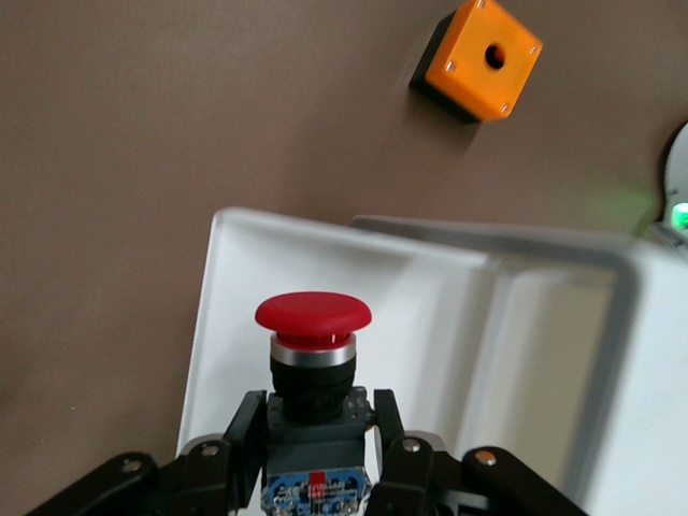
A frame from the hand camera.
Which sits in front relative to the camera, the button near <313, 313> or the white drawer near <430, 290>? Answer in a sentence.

Looking at the button near <313, 313> and the white drawer near <430, 290>, what sits nearer the lens is the button.

